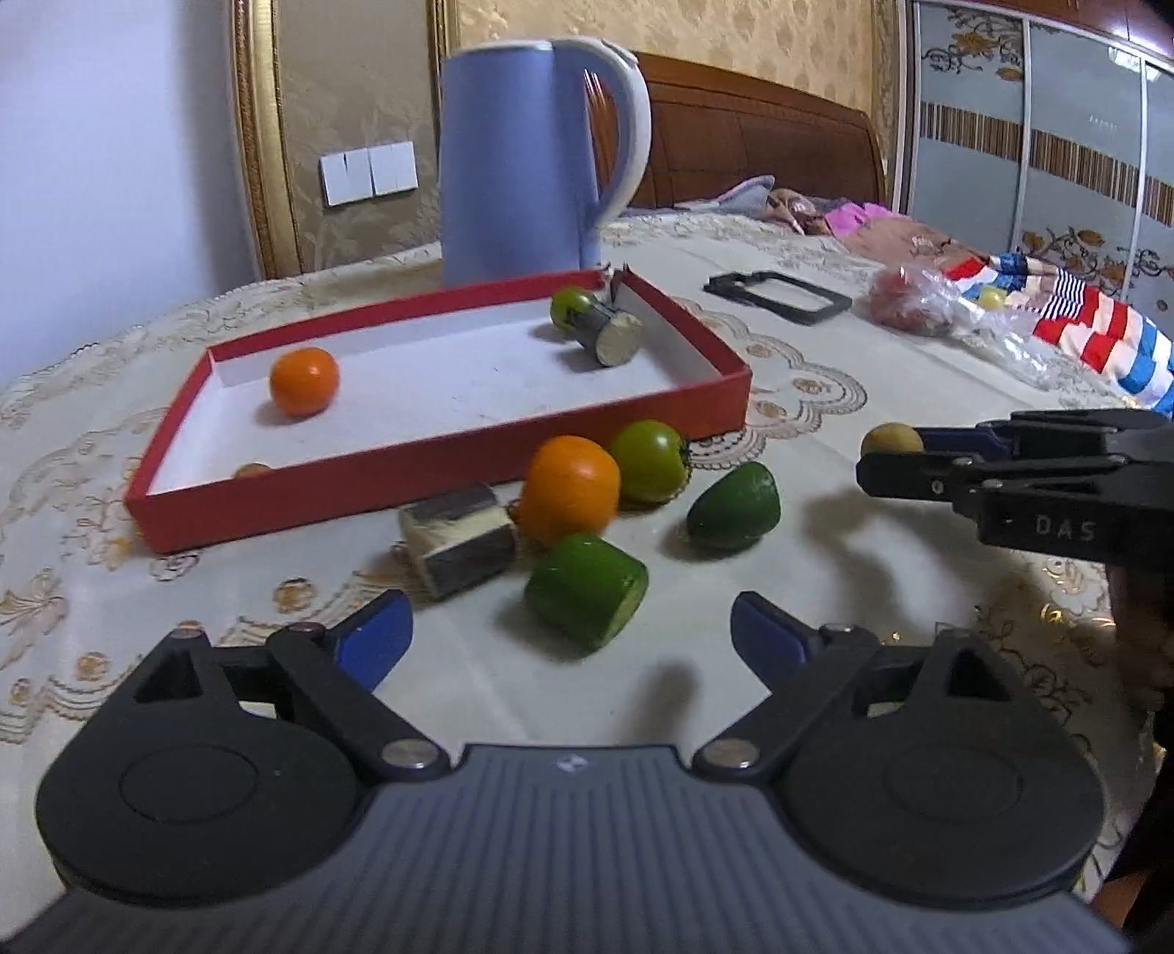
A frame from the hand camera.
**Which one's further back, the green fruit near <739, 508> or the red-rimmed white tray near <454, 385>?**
The red-rimmed white tray

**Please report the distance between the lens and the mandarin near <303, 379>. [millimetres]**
286 mm

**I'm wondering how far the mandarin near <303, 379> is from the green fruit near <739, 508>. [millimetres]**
244 mm

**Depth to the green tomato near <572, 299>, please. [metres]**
0.363 m

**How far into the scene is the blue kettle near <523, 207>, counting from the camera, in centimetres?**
41.2 cm

